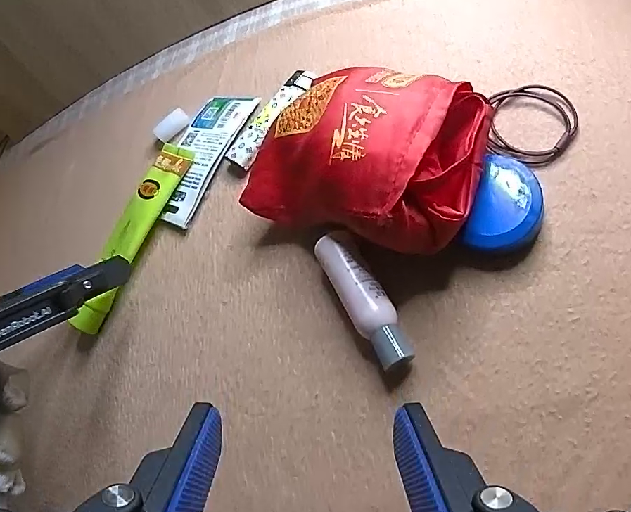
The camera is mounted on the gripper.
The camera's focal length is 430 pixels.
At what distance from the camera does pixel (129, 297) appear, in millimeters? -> 295 millimeters
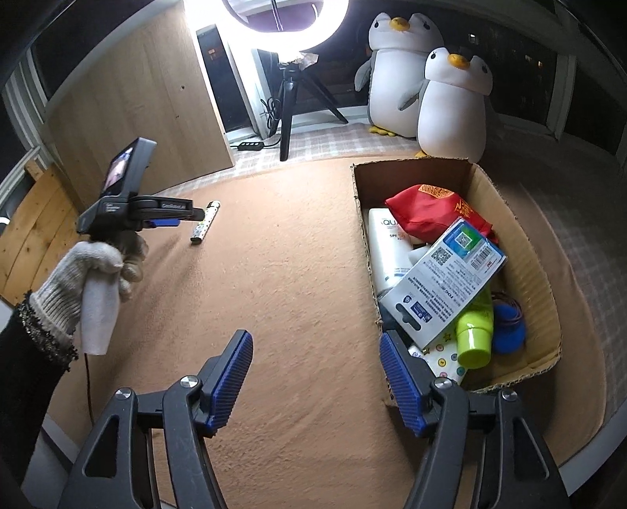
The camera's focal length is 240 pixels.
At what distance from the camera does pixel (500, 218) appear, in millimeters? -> 217 millimeters
